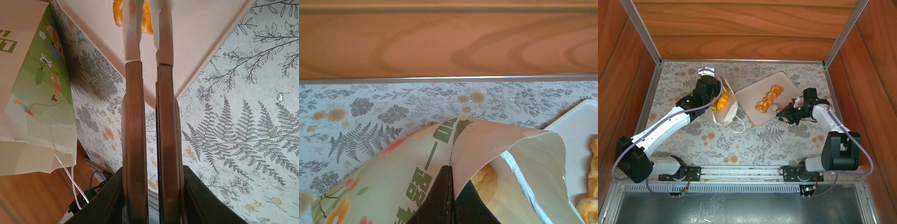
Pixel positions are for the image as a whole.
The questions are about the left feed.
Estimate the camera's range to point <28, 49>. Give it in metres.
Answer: about 0.268 metres
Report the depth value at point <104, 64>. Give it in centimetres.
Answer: about 30.5 centimetres
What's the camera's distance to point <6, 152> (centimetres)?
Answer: about 30.8 centimetres
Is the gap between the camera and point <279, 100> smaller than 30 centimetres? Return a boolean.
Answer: true
